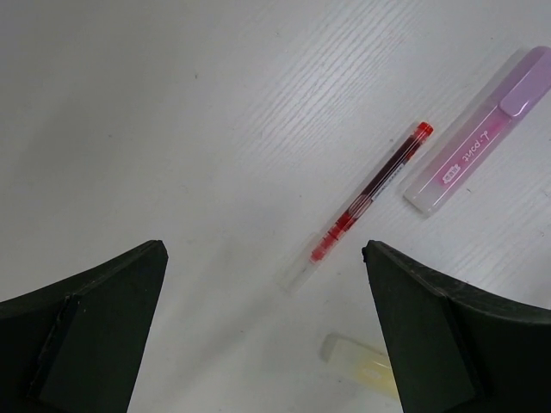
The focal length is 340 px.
What is the distance between the camera and the point at (x=55, y=90)? Measure in cm.
Answer:
~24.4cm
How far away from the viewer does the point at (x=368, y=201) sit? Measure in cm.
Answer:
~22.0cm
Estimate depth: the point at (x=459, y=159). Measure in cm.
Answer:
~20.7cm
delta depth the point at (x=74, y=238) vs the point at (x=453, y=20)? Measure in cm.
Answer:
~4.4cm
Which is farther out, the point at (x=16, y=174) or the point at (x=375, y=131)?
Answer:
the point at (x=16, y=174)
How far is the point at (x=368, y=201) to the point at (x=453, y=20)? Measure in cm.
Answer:
~12.5cm
